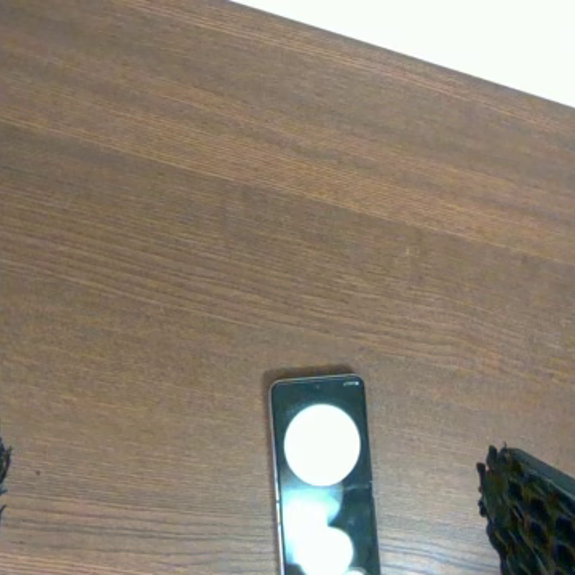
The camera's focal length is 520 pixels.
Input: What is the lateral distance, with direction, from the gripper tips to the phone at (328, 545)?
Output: It's 53 millimetres right.
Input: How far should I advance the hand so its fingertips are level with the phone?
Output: 175 millimetres more.
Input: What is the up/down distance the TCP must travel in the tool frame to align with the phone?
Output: Offset is 249 millimetres down.
